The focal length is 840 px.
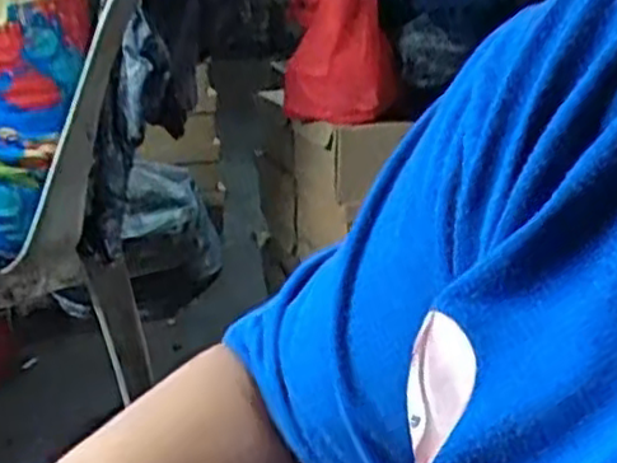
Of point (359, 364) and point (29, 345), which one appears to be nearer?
point (359, 364)

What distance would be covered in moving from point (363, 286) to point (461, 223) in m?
0.058

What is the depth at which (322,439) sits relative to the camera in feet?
0.968

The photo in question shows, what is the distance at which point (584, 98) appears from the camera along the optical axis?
0.663 feet

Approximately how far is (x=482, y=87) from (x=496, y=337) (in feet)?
0.253

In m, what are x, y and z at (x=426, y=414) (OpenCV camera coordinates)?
(0.029, 0.044, 0.203)

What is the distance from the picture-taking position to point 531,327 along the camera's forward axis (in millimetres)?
197

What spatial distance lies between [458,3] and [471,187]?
1022 millimetres

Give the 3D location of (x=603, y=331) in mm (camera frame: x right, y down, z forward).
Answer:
(66, 22, 186)

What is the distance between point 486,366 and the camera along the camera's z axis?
0.656 ft

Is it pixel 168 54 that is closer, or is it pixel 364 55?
pixel 168 54

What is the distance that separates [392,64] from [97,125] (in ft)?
1.330

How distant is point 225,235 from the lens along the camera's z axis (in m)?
2.212

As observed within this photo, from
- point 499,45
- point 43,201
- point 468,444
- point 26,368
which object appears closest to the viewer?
point 468,444

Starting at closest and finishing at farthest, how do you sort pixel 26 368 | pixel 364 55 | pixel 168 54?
pixel 168 54, pixel 364 55, pixel 26 368

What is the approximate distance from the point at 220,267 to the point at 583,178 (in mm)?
1644

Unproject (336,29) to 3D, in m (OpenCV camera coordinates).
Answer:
(0.036, -0.259, 1.088)

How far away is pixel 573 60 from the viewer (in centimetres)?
21.2

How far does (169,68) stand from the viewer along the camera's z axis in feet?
3.327

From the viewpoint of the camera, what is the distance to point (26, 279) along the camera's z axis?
3.061ft

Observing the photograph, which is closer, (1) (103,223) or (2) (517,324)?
(2) (517,324)

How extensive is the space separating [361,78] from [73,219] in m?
0.403

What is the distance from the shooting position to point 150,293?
1.666 meters
